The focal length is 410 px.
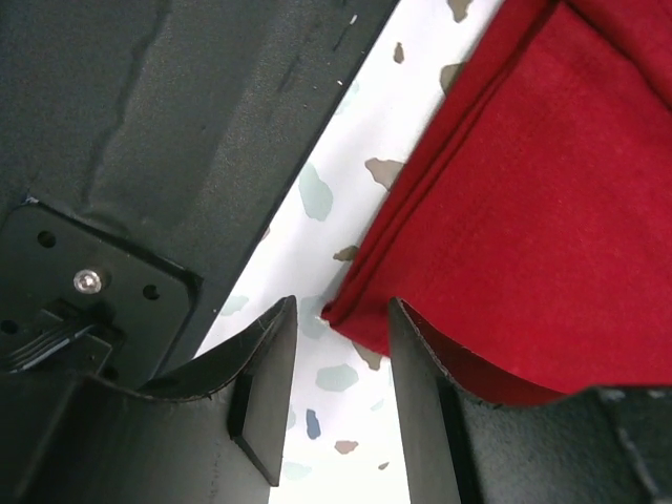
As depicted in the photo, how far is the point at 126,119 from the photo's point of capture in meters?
0.142

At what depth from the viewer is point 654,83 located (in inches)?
5.49

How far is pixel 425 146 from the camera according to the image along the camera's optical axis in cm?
15.2

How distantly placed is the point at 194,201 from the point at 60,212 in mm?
48

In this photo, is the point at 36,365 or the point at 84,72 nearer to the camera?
the point at 84,72

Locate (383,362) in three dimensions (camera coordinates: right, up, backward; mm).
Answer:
(17, -45, -180)

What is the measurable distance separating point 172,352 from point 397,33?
15.0 centimetres

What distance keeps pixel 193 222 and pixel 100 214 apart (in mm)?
34

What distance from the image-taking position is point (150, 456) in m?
0.047

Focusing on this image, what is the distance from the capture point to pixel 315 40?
0.460 ft

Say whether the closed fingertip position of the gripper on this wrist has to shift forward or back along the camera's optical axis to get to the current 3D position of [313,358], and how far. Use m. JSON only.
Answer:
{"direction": "forward", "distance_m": 0.029}

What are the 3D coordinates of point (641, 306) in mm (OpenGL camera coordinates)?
(127, -20, -174)

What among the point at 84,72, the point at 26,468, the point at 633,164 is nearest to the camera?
the point at 26,468

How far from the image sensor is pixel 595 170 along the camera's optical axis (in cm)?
15.7

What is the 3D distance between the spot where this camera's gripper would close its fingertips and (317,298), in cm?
2.3

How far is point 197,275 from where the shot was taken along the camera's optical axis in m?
0.162

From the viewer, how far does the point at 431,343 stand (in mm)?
99

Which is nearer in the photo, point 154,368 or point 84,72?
point 84,72

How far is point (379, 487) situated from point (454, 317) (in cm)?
9.6

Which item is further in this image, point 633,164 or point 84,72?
point 633,164

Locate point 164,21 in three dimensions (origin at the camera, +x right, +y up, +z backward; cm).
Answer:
(-5.9, 7.8, -13.4)

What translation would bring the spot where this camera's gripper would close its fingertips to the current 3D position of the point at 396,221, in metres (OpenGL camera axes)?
(0.021, 0.032, -0.008)

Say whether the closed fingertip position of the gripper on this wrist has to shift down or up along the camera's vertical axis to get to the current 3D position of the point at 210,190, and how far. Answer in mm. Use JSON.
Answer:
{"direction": "up", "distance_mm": 43}

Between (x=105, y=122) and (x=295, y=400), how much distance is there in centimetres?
13.3

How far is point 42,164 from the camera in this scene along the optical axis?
0.473 feet

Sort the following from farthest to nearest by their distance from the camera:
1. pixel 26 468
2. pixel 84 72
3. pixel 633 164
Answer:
1. pixel 633 164
2. pixel 84 72
3. pixel 26 468

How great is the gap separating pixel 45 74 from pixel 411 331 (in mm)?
145
